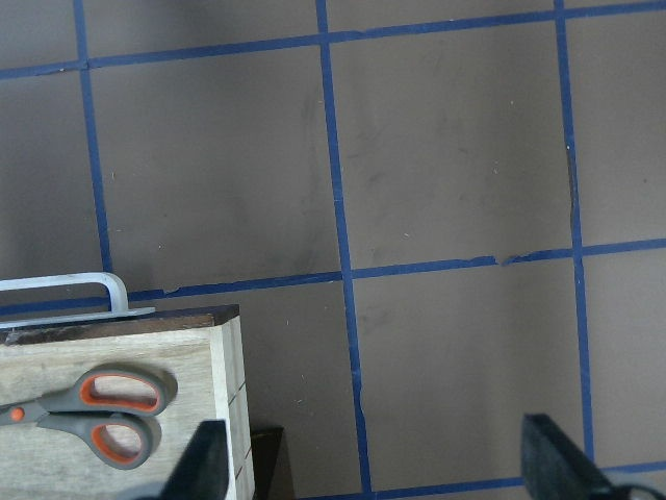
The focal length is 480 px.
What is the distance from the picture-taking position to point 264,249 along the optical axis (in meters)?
0.496

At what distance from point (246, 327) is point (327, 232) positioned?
130mm

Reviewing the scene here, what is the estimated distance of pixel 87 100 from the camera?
48.5cm

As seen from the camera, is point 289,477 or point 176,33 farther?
point 289,477

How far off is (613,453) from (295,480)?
340 mm

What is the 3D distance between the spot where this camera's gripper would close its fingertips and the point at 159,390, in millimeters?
261

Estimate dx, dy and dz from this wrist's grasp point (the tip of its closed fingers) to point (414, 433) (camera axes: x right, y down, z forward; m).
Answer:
(0.073, 0.134, 0.350)

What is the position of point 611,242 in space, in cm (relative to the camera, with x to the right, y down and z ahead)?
(28.5, -1.0, 49.6)

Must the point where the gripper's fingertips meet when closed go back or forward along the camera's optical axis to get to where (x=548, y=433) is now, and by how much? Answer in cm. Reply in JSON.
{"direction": "back", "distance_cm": 3.0}

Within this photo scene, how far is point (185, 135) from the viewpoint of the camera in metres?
0.488

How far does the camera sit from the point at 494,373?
0.506 m

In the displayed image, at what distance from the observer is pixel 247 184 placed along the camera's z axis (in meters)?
0.492

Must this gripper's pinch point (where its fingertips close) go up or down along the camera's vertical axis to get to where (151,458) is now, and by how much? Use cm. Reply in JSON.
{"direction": "down", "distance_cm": 10.6}

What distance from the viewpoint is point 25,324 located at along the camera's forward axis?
338 mm

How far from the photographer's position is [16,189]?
49.2 cm

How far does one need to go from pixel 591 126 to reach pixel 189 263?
43.2 centimetres

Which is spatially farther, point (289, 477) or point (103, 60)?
point (289, 477)

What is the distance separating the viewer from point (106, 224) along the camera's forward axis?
495 millimetres

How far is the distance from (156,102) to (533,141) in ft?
1.253

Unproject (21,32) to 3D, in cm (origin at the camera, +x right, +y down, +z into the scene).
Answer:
(-31.4, -21.9, 48.0)

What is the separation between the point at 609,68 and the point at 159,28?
0.452 metres

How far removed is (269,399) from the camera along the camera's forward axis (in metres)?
0.508

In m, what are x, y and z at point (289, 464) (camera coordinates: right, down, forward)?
(-0.047, 0.225, 0.513)

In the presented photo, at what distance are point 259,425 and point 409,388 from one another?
0.534ft
